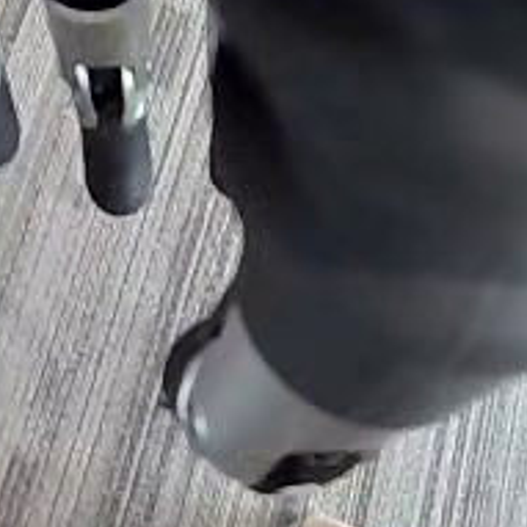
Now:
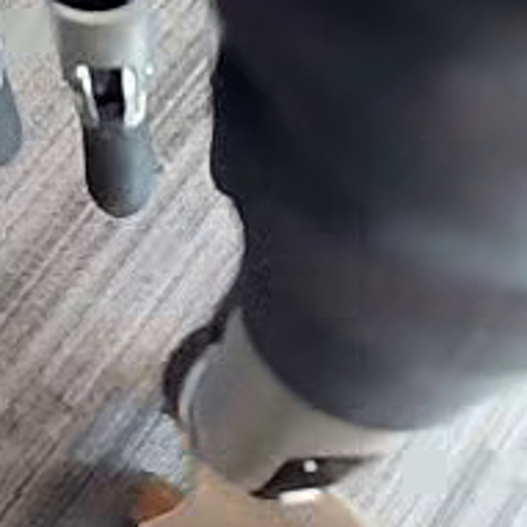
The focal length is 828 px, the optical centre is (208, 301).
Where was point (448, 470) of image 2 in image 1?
out of view
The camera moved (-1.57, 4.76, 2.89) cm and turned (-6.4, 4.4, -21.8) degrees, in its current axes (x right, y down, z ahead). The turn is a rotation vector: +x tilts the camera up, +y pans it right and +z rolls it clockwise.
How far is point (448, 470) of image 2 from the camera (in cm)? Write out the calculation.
Match in image 1: out of view, so can't triangulate
Estimated depth: about 80.0 cm
